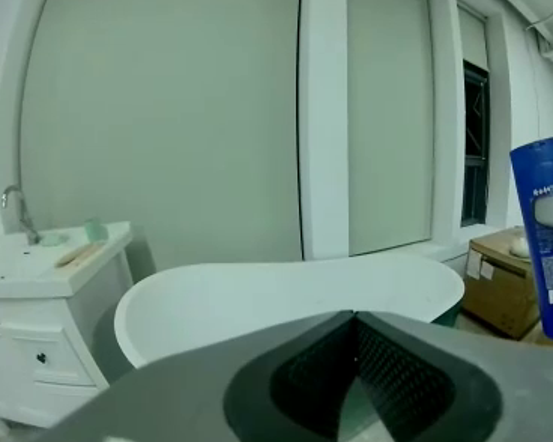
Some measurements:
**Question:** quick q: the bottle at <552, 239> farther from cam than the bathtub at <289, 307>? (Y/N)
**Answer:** N

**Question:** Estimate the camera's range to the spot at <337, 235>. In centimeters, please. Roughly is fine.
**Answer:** 112 centimeters.

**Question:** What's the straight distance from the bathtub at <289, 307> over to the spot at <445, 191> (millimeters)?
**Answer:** roughly 1217 millimeters

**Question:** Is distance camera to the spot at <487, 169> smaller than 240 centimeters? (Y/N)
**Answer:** Y

